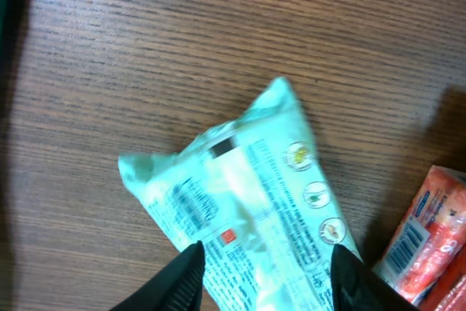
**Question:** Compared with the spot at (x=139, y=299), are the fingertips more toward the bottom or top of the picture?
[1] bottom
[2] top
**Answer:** 2

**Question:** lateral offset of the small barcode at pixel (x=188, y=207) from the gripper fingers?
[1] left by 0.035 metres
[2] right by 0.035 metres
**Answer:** 1

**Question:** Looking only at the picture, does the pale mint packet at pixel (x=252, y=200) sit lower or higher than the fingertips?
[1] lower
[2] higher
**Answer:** 2

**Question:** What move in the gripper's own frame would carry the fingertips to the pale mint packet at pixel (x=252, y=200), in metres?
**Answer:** left by 0.007 metres, up by 0.001 metres, forward by 0.032 metres

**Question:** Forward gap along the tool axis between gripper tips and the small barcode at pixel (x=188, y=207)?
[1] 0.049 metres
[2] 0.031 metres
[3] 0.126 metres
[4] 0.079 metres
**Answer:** 2

